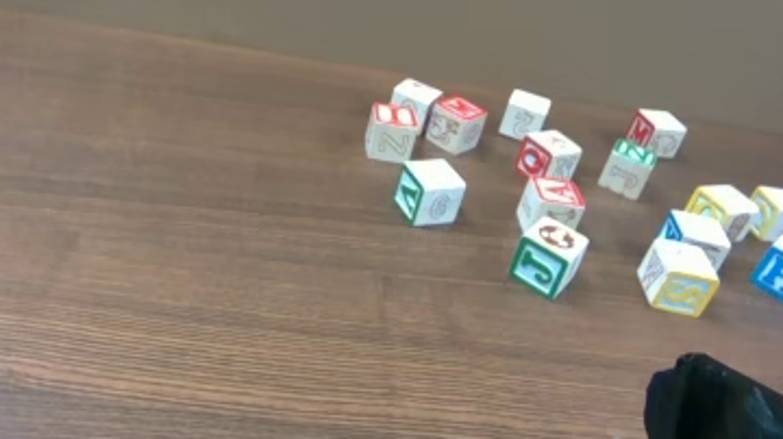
Operator: How should I move, left or right, to get my gripper in line with the red-lettered cube @ <455, 118>?
Robot: right
Operator: Looking at the gripper, is the ball cube @ <431, 185> off to its left or its right?
Robot: right
Operator: What is the projected distance from the fingertips to the ball cube @ <431, 185> along the approach direction? Use m. Leave out the unit.
Robot: 0.291
